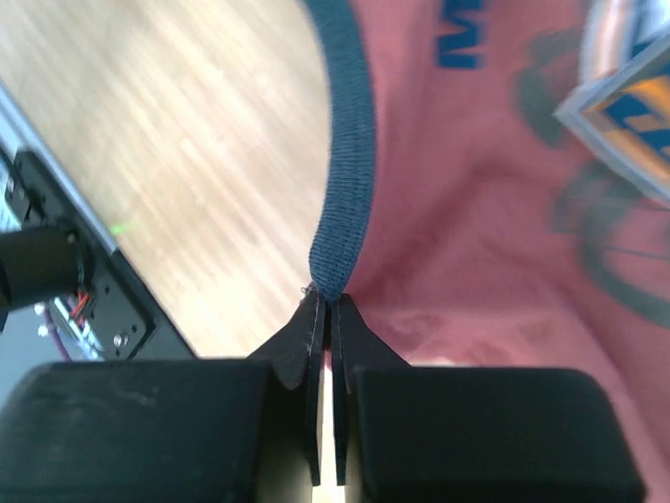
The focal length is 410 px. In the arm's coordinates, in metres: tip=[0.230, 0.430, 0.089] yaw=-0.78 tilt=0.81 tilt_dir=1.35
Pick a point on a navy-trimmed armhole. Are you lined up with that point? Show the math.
Navy-trimmed armhole: pixel (345, 215)
Spot straight below the gripper: (382, 269)
Error right in the image ≈ 0.007 m (measured parallel to the ground, though from here the point appears left of the landing spot)
Error up in the image ≈ 0.031 m
Image right, in the arm's axes = (cos(yaw), sin(yaw)) = (cos(-0.78), sin(-0.78)) = (0.711, -0.703)
Image up, in the arm's axes = (-sin(yaw), cos(yaw)) = (0.703, 0.711)
Move = error right × image right + error up × image up = 0.007 × (0.711, -0.703) + 0.031 × (0.703, 0.711) = (0.027, 0.017) m
Target = tip + move = (0.230, 0.430) + (0.027, 0.017) = (0.257, 0.447) m
Distance to move = √(0.027² + 0.017²) = 0.032 m
Lined up (within 0.02 m)? 0.032 ≥ 0.02, so no
